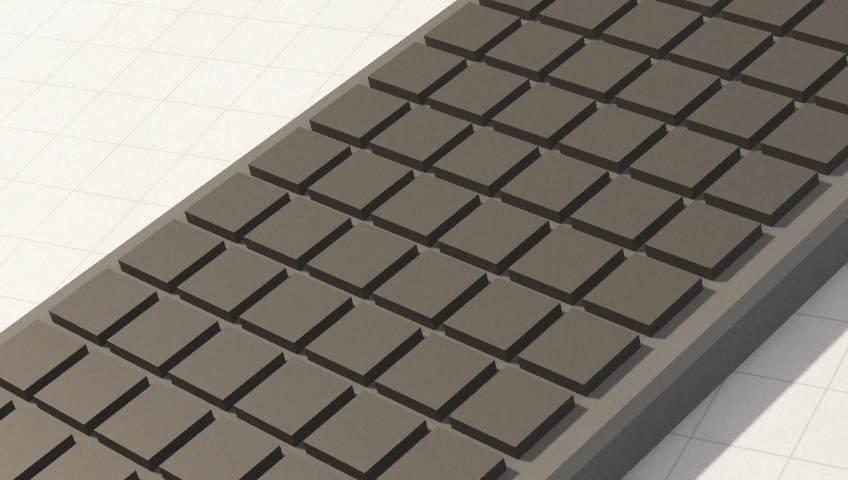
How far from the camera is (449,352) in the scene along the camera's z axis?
39.5 cm

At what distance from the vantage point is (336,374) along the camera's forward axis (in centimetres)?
40.1

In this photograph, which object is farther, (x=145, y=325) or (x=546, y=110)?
(x=546, y=110)

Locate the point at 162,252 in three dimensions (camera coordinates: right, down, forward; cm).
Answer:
(-5.4, 0.3, 44.0)

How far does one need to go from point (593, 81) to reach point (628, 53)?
0.01 meters

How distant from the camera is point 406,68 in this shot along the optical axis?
0.48 meters

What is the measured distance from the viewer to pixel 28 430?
1.316 ft

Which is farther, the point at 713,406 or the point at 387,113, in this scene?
the point at 387,113

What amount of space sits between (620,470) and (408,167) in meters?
0.10

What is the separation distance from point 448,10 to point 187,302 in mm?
113

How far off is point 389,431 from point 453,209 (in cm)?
6.6

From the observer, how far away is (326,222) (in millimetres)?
437

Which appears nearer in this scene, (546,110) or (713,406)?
(713,406)

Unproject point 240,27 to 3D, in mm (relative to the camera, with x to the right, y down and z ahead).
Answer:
(-47, -55, 544)

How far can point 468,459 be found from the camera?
14.58 inches

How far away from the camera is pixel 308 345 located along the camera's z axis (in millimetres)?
405

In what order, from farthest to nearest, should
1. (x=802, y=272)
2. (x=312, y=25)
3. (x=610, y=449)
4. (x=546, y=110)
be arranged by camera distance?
(x=312, y=25)
(x=546, y=110)
(x=802, y=272)
(x=610, y=449)

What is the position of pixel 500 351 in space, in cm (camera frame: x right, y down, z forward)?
(1.4, 2.1, 39.4)

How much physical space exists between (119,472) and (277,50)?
0.17 metres

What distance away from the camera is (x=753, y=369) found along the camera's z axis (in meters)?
0.40

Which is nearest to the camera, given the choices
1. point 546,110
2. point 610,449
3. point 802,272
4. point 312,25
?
point 610,449

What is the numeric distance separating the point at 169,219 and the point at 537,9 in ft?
0.33

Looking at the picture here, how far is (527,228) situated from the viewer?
0.42 metres
